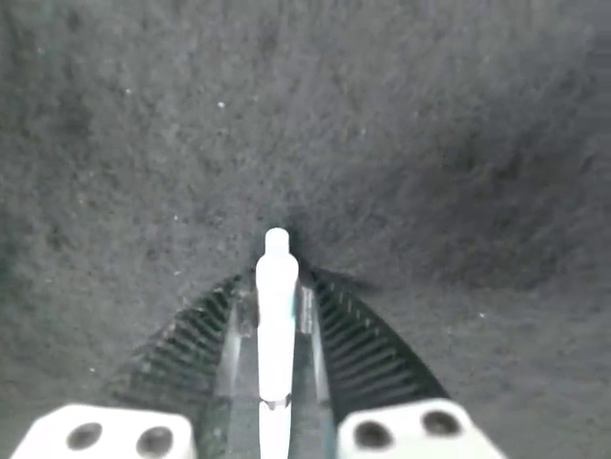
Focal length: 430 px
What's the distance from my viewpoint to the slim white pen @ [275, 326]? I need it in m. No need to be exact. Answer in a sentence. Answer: Relative to the camera, the slim white pen @ [275, 326] sits at a depth of 0.12 meters.
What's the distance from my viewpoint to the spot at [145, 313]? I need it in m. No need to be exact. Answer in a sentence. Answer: Relative to the camera, the spot at [145, 313] sits at a depth of 0.14 meters.
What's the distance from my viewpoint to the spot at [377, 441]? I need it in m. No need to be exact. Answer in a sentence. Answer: Relative to the camera, the spot at [377, 441] sits at a depth of 0.08 meters.
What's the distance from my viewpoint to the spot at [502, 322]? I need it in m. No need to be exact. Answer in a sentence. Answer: Relative to the camera, the spot at [502, 322] sits at a depth of 0.12 meters.
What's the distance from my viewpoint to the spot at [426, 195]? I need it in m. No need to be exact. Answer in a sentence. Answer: Relative to the camera, the spot at [426, 195] sits at a depth of 0.10 meters.
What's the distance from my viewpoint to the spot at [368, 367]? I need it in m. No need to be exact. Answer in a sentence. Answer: Relative to the camera, the spot at [368, 367] sits at a depth of 0.09 meters.
